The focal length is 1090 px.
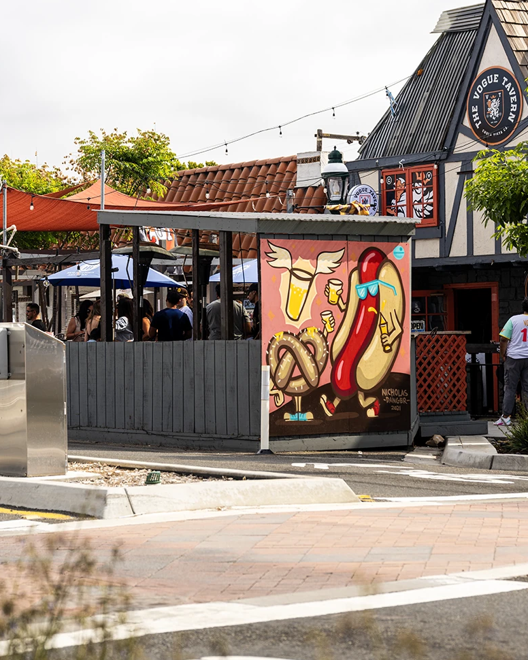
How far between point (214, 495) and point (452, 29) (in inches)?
806

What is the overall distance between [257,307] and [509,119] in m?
11.3

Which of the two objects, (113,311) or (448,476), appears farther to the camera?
(113,311)

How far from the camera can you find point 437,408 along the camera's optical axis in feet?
50.0

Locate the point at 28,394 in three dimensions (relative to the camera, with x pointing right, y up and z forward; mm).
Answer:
(-1804, -497, 8322)

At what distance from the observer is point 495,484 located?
9948 millimetres

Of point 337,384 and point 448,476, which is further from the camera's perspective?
point 337,384

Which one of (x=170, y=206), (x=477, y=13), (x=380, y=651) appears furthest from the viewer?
(x=477, y=13)

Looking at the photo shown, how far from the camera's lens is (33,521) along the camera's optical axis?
7.22 meters

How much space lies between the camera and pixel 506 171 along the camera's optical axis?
45.2ft

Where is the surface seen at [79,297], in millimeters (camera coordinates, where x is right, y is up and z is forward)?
(-4140, 742, 24460)

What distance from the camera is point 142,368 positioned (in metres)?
14.1

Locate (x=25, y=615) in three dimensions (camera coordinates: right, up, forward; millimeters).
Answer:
(-672, -804, 3062)

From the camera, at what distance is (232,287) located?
43.8 ft

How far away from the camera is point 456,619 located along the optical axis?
178 inches

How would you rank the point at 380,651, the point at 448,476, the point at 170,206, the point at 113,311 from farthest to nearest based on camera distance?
the point at 170,206 → the point at 113,311 → the point at 448,476 → the point at 380,651

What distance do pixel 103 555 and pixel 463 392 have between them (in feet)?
33.6

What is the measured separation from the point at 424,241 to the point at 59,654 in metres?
20.3

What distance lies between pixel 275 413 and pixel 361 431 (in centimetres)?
128

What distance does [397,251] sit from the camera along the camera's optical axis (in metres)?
13.6

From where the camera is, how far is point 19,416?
27.3ft

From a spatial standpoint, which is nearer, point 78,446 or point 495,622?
point 495,622

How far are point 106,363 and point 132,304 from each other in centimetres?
91
